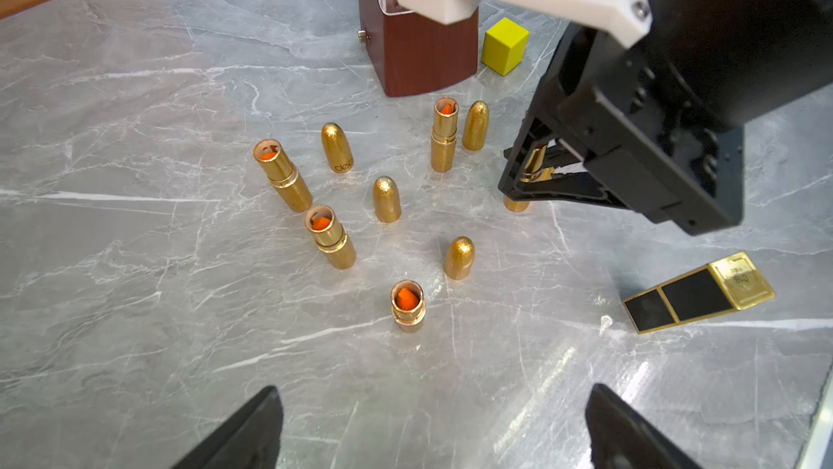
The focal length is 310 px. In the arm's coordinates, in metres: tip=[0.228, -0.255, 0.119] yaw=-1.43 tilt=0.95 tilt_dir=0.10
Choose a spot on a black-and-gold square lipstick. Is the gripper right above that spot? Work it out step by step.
Black-and-gold square lipstick: pixel (695, 292)
Going straight down, the gripper lands at: (427, 398)
Error right in the picture ≈ 0.139 m
Error up in the picture ≈ 0.045 m
Picture right, in the arm's axes = (cos(yaw), sin(yaw)) = (cos(-1.43), sin(-1.43)) = (0.140, -0.990)
Picture up, in the arm's axes = (-sin(yaw), cos(yaw)) = (0.990, 0.140)
Move = error right × picture right + error up × picture up = 0.139 × (0.140, -0.990) + 0.045 × (0.990, 0.140) = (0.064, -0.131) m
Goal = tip + move = (0.228, -0.255) + (0.064, -0.131) = (0.292, -0.386) m
Distance to move = √(0.064² + (-0.131)²) = 0.146 m
Lined up (within 0.02 m)? 0.146 ≥ 0.02, so no
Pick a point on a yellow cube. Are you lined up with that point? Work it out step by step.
Yellow cube: pixel (504, 45)
Going straight down, the gripper lands at: (427, 398)
Error right in the picture ≈ 0.066 m
Error up in the picture ≈ 0.262 m
Picture right, in the arm's axes = (cos(yaw), sin(yaw)) = (cos(-1.43), sin(-1.43)) = (0.140, -0.990)
Picture up, in the arm's axes = (-sin(yaw), cos(yaw)) = (0.990, 0.140)
Move = error right × picture right + error up × picture up = 0.066 × (0.140, -0.990) + 0.262 × (0.990, 0.140) = (0.269, -0.029) m
Goal = tip + move = (0.228, -0.255) + (0.269, -0.029) = (0.497, -0.284) m
Distance to move = √(0.269² + (-0.029)²) = 0.271 m
Lined up (within 0.02 m)? 0.271 ≥ 0.02, so no
